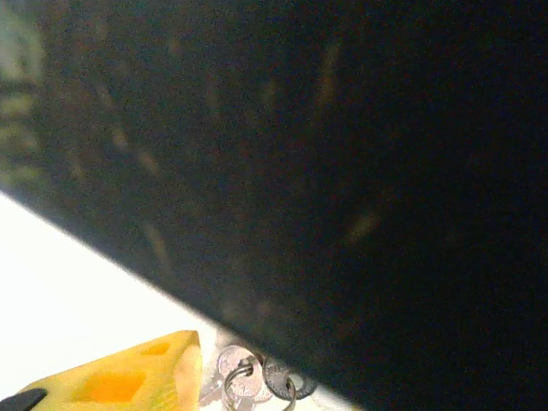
Q: Please determine how far apart the key at (252, 391) and the spot at (127, 321) are. Answer in inches. Round it. Answer in JSON.
A: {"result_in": 2}
Q: Of the key at (252, 391) and the spot at (64, 358), which is a longer way from the camera? Answer in JSON.
A: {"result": "spot at (64, 358)"}
Q: distance from the spot at (249, 375) to the spot at (43, 349), in inches? Round it. Answer in JSON.
A: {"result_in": 4}
Q: Compute the depth of the spot at (108, 308) in camera coordinates. Answer in inches. Round it. Answer in JSON.
A: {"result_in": 5}
Q: distance camera the spot at (53, 248)
Answer in inches. Round it. Answer in JSON.
A: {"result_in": 5}
Q: How far is the spot at (127, 321) from where the picture was taken, in inches? Round it. Answer in JSON.
A: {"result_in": 5}
Q: Which is the more distant of the spot at (49, 329) and the spot at (249, 375)? Answer in JSON.
A: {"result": "spot at (49, 329)"}
